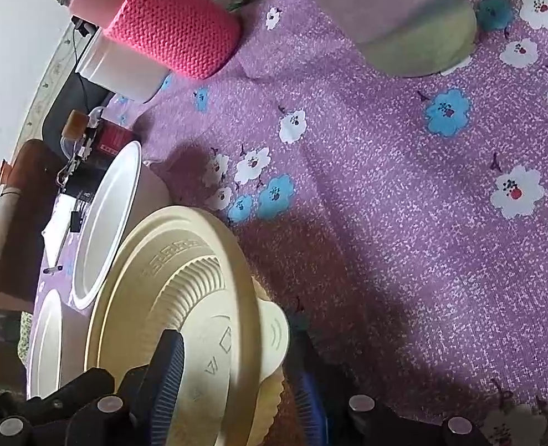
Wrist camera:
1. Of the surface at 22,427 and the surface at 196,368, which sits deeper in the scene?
The surface at 196,368
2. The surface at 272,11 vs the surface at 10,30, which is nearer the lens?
The surface at 272,11
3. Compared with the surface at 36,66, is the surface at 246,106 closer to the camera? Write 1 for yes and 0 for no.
1
